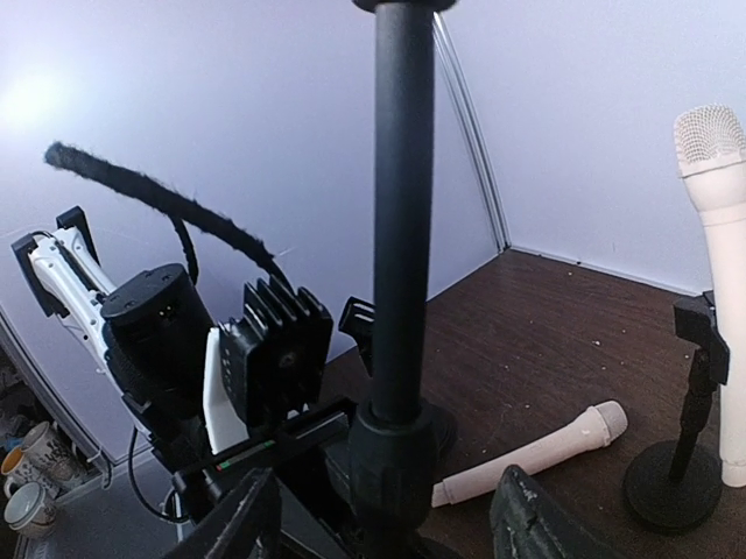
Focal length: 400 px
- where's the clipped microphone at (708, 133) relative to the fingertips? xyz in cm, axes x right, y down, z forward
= (16.8, -12.8, 5.3)
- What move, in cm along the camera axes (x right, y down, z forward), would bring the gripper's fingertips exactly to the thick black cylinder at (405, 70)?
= (0.3, -9.2, -2.6)
